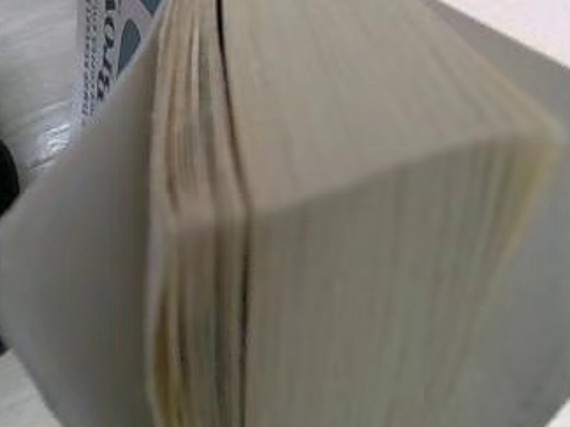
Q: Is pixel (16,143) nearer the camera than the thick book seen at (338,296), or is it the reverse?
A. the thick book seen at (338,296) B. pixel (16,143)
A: A
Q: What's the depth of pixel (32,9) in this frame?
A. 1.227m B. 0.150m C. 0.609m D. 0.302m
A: C
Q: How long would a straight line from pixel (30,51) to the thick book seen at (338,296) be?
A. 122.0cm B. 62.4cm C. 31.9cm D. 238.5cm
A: B
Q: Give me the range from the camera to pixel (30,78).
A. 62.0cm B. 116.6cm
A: A
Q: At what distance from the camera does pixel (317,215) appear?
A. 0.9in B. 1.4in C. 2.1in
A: C
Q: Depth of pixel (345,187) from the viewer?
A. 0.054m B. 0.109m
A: A
